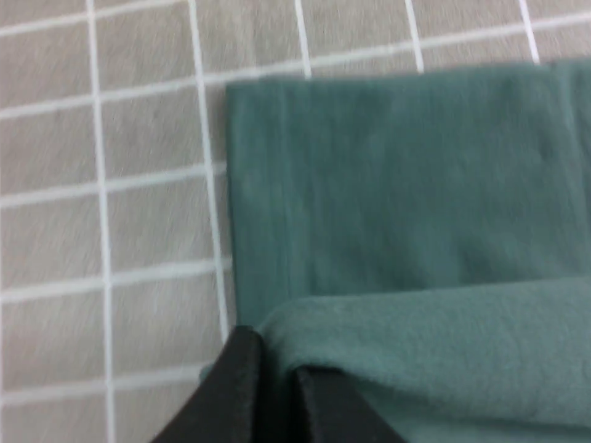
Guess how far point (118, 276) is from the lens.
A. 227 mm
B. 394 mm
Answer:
A
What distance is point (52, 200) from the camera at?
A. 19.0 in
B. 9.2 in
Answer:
B
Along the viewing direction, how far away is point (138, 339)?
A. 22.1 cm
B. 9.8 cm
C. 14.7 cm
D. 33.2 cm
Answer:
A
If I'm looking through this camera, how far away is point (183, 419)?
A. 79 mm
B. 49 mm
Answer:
A
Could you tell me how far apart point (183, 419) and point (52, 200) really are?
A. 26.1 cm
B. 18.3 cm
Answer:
B
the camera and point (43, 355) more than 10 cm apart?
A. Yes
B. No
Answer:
A
